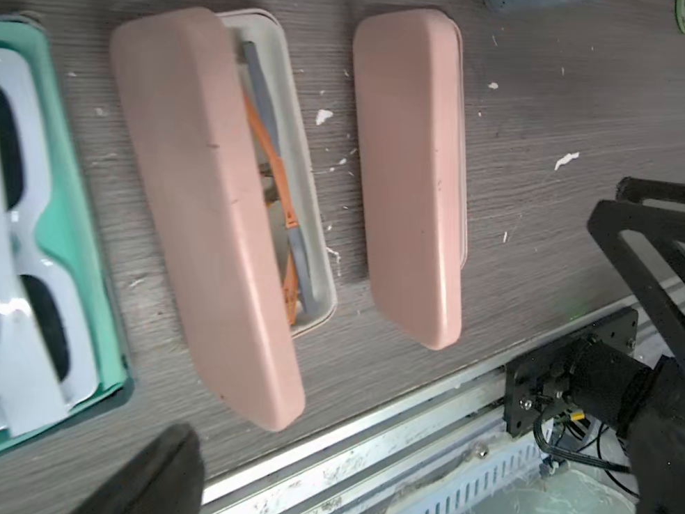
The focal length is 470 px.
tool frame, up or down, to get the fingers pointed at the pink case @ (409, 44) up
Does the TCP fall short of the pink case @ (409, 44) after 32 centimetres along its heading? no
